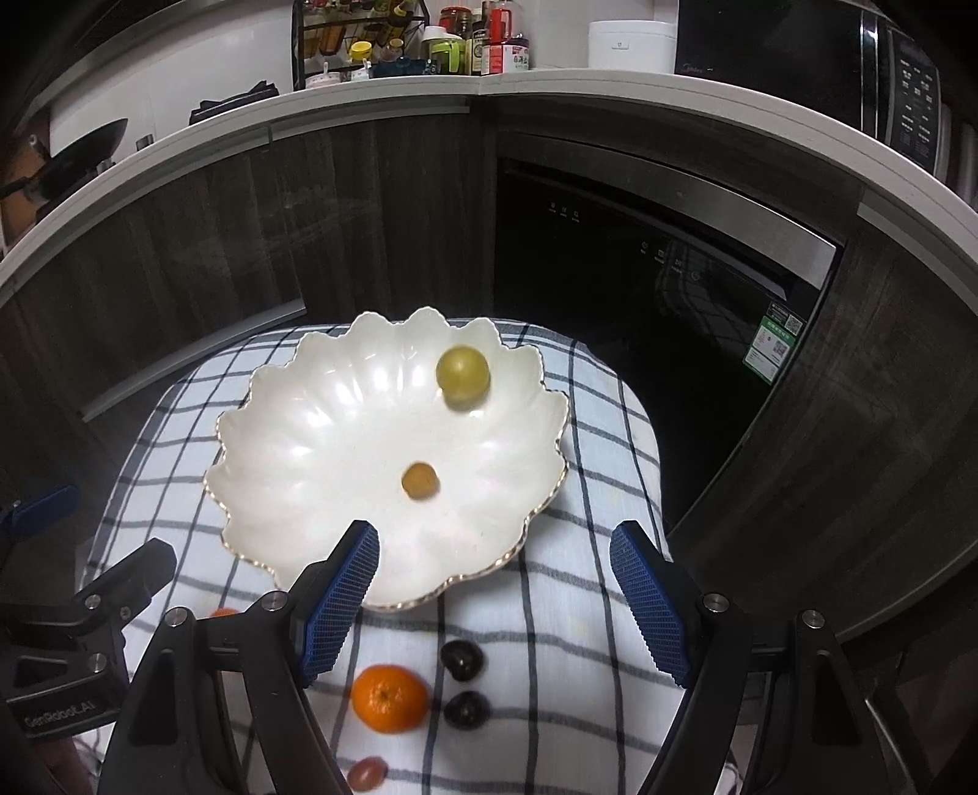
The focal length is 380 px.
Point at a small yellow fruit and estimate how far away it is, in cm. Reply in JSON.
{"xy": [463, 368], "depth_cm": 32.6}
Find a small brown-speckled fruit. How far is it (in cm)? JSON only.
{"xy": [419, 481], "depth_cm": 27.9}
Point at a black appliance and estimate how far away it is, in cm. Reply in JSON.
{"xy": [687, 285], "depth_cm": 38.8}
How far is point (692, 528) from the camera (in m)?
0.524
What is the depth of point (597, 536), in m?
0.267
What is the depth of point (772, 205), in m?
0.247
